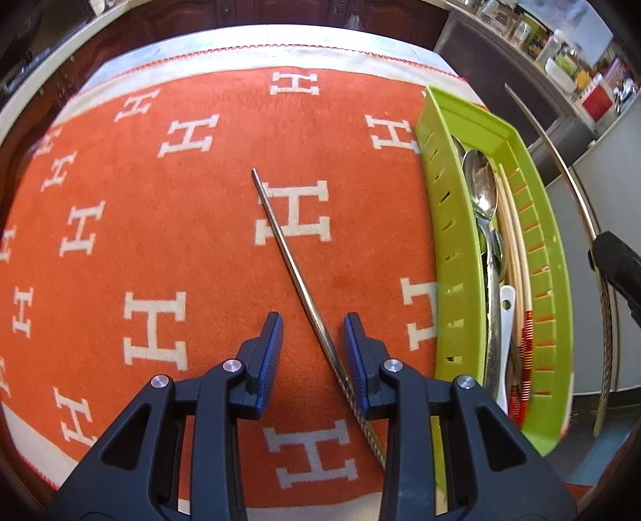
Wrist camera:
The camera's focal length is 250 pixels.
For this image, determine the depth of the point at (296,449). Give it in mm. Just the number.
104

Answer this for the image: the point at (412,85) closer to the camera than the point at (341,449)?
no

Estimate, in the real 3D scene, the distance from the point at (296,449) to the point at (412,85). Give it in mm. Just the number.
364

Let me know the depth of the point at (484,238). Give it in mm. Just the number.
150

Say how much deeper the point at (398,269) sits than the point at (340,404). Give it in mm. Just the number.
31

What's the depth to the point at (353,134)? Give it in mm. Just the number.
183

